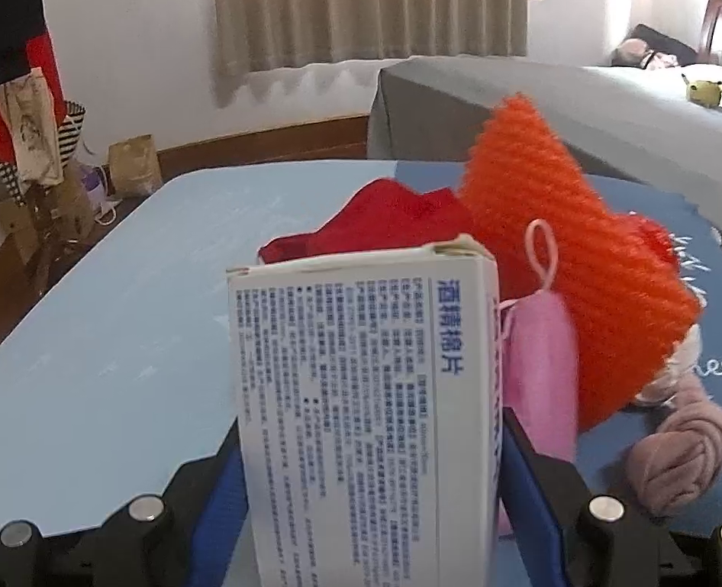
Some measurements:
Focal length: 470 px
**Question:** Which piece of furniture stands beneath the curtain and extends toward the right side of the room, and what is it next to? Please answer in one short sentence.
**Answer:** A bed with a grey cover stands next to the wall beneath the curtain.

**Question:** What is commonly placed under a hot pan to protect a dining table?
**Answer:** A trivet or heat-resistant mat.

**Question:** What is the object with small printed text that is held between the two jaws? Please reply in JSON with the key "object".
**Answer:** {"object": "white cardboard box"}

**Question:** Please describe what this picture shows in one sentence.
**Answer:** A gripper holds a printed carton above a blue surface on which several colourful soft items lie, with a bedroom in the background.

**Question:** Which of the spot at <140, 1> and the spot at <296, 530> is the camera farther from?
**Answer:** spot at <140, 1>

